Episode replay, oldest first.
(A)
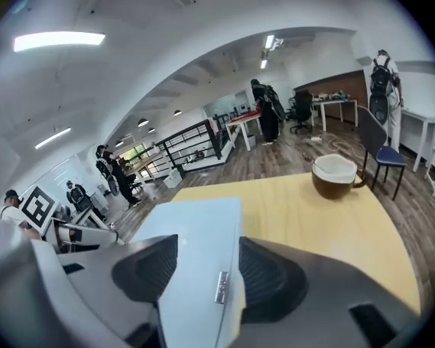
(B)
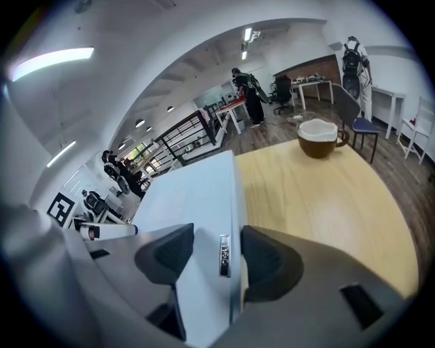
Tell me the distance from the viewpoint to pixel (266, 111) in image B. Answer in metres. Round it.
3.3m.

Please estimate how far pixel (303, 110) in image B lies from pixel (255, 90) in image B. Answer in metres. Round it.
1.6m.

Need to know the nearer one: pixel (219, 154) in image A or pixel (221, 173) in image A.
Pixel (221, 173) in image A.

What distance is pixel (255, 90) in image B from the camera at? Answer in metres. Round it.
2.0m.

